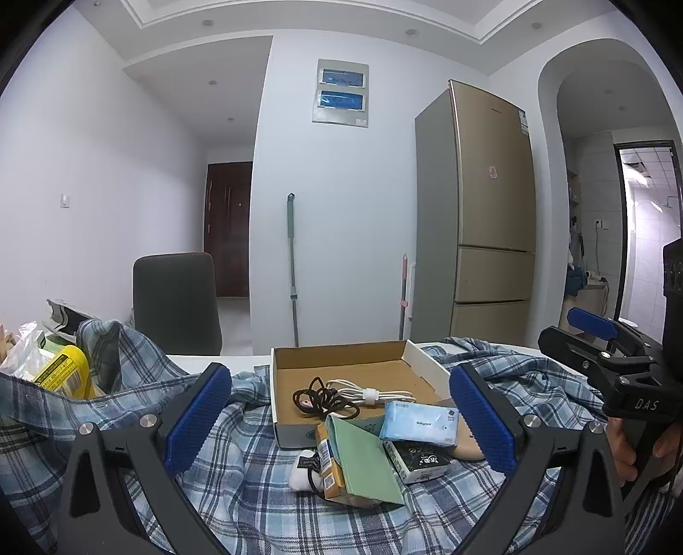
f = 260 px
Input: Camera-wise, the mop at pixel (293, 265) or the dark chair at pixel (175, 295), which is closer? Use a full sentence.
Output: Comparing the mop at pixel (293, 265) with the dark chair at pixel (175, 295), the nearer to the camera is the dark chair.
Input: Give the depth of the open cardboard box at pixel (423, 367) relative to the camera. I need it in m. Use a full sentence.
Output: The camera sees the open cardboard box at pixel (423, 367) at a depth of 0.405 metres.
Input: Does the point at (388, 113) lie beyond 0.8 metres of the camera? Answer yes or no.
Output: yes
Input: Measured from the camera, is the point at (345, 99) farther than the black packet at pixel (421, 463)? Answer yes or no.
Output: yes
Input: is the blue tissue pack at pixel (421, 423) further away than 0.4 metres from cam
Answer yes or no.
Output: no
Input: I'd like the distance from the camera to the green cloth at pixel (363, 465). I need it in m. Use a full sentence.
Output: The depth of the green cloth at pixel (363, 465) is 0.190 metres.
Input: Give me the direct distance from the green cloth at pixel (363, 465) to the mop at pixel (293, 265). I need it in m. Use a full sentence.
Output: As the crow flies, the green cloth at pixel (363, 465) to the mop at pixel (293, 265) is 1.282 metres.
